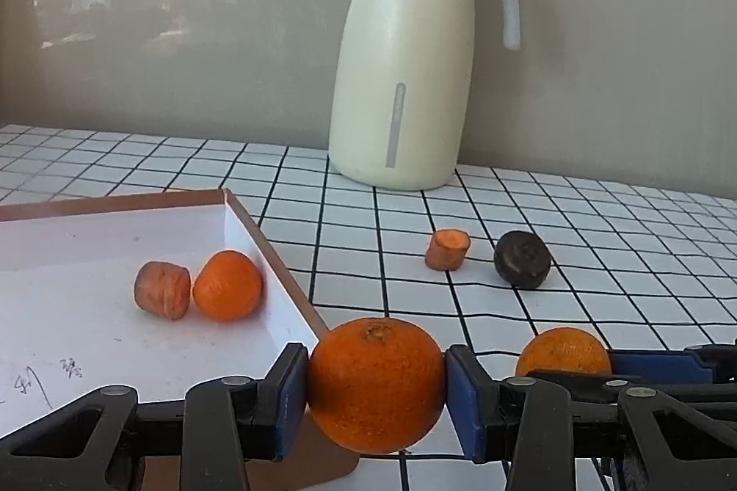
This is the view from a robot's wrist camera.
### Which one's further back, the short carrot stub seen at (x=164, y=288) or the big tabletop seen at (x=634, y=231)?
the big tabletop

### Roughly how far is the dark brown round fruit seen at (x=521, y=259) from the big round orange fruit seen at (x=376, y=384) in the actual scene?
roughly 10.4 inches

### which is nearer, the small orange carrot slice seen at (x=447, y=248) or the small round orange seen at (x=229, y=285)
the small round orange

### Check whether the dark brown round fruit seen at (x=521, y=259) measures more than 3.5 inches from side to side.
no

